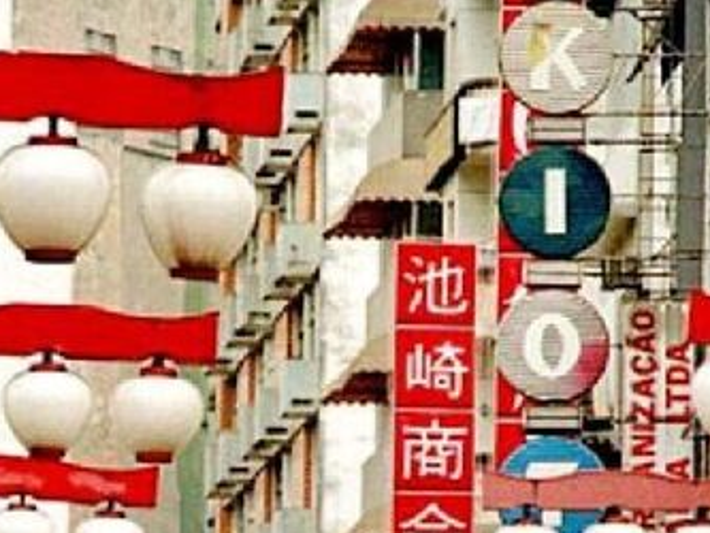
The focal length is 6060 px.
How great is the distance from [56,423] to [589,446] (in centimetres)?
4235

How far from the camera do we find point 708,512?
38.5 m

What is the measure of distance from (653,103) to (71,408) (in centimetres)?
4182

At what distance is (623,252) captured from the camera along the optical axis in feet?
236

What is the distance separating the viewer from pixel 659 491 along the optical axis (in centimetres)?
3878

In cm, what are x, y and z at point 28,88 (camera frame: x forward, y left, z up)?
(2061, 111, 61)

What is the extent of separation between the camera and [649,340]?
64.0 meters

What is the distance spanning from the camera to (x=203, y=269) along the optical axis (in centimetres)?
2017

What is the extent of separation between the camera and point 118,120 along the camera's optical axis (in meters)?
20.6

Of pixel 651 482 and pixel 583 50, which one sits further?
pixel 583 50

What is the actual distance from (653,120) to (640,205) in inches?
39.2

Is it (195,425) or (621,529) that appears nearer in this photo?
(195,425)

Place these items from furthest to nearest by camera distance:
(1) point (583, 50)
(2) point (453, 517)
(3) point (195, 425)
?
(2) point (453, 517)
(1) point (583, 50)
(3) point (195, 425)

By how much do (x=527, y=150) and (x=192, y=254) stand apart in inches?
1937

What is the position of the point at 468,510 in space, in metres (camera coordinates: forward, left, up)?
(77.97, -1.46, -3.14)

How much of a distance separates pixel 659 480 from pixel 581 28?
2440cm

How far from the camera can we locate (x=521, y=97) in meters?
62.8

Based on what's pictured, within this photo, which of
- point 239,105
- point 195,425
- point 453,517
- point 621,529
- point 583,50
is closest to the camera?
point 239,105

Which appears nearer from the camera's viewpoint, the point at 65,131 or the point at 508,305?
the point at 65,131

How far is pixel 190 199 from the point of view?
789 inches

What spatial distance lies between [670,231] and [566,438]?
293 cm

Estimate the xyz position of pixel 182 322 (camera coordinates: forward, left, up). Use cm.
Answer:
(2839, 81, -26)

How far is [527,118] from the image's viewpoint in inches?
2773
